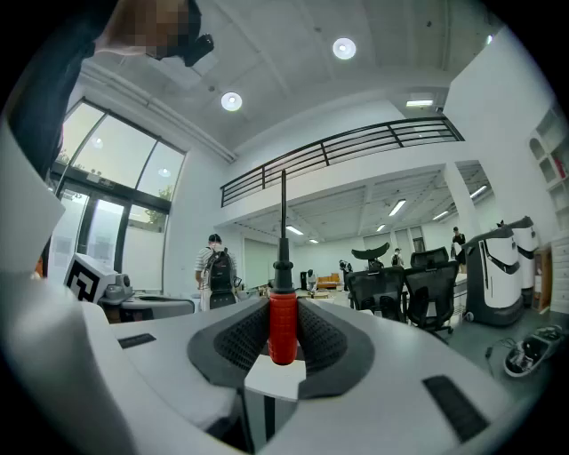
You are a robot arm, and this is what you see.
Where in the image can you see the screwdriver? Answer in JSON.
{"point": [282, 324]}
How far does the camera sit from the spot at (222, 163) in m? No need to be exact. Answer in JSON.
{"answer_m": 3.9}
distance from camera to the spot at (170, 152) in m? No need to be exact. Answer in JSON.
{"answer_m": 2.6}
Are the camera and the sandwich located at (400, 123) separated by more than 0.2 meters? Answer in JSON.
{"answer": null}
